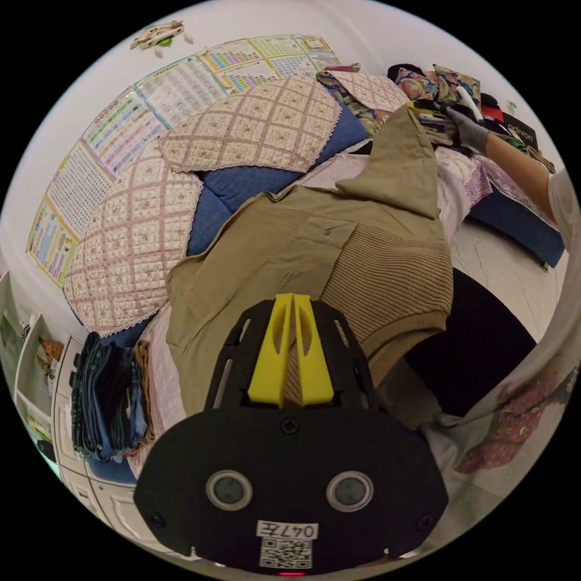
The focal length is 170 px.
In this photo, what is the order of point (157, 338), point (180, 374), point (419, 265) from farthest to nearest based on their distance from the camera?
point (157, 338) → point (180, 374) → point (419, 265)

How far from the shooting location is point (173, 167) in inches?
36.69

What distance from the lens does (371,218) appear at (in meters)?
0.689

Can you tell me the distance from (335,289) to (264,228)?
69.9cm

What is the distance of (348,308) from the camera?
0.540 meters

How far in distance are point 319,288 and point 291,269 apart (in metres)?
0.173

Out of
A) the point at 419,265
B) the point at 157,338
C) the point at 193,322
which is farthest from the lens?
the point at 157,338

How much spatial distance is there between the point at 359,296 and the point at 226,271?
75.9 cm

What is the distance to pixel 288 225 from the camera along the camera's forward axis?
93.4 cm

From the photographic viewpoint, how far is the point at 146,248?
3.231 ft

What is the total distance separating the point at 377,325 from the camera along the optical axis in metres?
0.466

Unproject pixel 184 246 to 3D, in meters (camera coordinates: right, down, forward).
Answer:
(-0.824, -0.375, 1.110)

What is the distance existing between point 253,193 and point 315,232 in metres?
0.830

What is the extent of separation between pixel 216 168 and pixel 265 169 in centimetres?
40.2

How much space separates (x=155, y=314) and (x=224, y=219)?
1.015m

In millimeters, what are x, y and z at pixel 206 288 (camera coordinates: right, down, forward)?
(-507, -42, 912)

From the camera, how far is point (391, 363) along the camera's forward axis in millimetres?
385

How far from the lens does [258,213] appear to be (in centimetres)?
119.1

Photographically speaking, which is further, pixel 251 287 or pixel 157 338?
pixel 157 338

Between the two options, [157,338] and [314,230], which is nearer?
[314,230]

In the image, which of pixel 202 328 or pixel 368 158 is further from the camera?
pixel 368 158

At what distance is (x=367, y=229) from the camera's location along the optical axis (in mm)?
666

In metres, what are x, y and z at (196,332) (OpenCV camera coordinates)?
(-0.494, 0.185, 0.781)
